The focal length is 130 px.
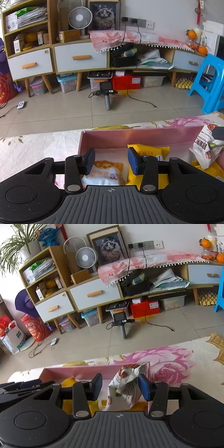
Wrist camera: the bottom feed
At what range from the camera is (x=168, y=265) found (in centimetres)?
75.1

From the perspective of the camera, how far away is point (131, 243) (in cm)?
87.5

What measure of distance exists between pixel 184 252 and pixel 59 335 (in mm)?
1376

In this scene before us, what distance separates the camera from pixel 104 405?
0.594ft

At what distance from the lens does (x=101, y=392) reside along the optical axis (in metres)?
0.231

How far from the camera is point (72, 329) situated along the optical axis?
47.40 inches

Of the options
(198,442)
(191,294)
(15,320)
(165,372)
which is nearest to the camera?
(198,442)

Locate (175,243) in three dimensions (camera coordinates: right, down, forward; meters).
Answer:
(0.537, -0.845, 0.811)

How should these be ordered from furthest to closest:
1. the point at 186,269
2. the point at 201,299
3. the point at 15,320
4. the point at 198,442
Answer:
the point at 15,320 > the point at 201,299 > the point at 186,269 > the point at 198,442

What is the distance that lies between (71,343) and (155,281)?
83.3 centimetres

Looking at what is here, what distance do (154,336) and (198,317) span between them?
0.396 m

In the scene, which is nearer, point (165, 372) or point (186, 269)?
point (165, 372)

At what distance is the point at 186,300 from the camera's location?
3.331 feet

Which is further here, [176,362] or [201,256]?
[201,256]

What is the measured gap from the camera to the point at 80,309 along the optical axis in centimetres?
101.6

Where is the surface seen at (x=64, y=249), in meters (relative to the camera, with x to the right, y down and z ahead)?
(-0.415, -0.748, 0.867)

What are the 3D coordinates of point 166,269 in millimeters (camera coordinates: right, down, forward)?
(412, -525, 829)

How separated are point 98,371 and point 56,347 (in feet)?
3.147

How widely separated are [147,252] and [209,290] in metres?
0.684

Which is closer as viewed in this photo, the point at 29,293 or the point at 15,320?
the point at 29,293

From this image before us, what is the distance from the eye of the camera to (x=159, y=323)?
886 millimetres

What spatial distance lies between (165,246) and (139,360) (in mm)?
1113

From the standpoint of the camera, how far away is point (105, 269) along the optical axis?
0.845 meters
